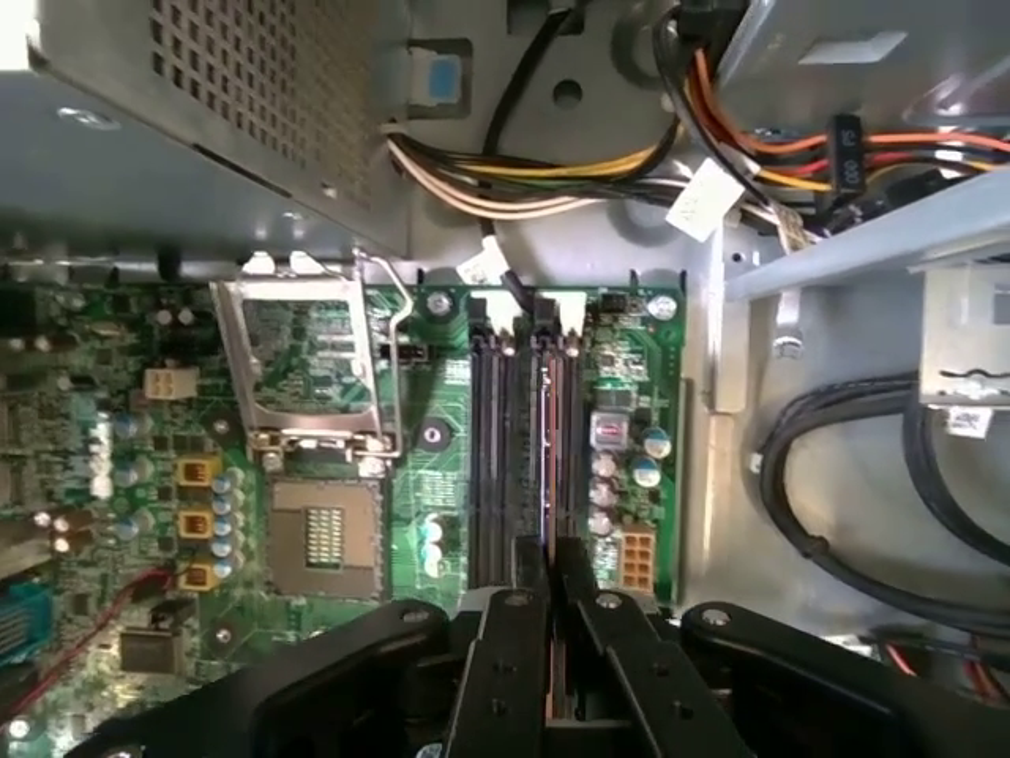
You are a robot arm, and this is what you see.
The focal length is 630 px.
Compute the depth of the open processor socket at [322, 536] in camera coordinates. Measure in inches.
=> 8.4 in
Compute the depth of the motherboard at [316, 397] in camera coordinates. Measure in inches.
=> 8.3 in
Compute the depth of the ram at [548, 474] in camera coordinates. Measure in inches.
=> 7.7 in
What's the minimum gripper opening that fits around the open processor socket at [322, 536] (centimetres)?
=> 4.0 cm
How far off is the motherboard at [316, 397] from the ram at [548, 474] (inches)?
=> 3.2 in
